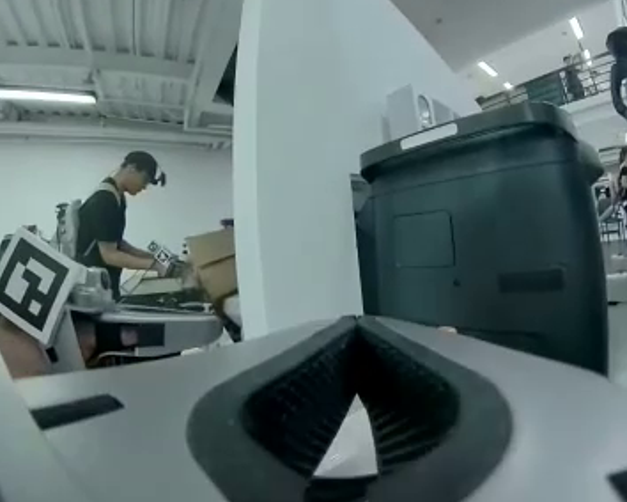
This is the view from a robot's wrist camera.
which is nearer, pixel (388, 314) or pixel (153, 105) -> Pixel (388, 314).
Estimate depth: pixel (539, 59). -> Pixel (539, 59) sits about 3.09 m away.
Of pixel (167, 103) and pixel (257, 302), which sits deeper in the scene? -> I'd go with pixel (167, 103).
